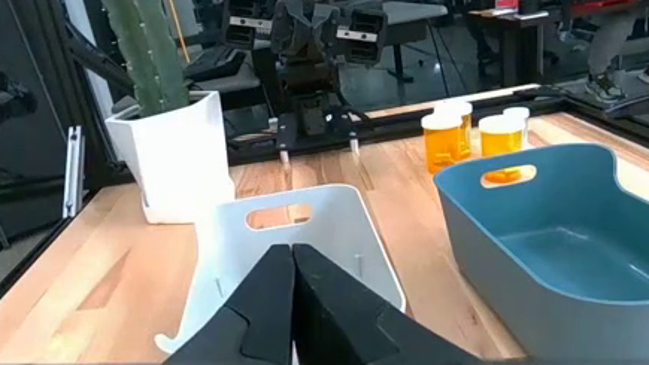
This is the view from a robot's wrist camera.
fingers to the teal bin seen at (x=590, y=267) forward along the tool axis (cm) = 22.7
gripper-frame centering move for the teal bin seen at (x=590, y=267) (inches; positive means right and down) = 9.7, 5.3
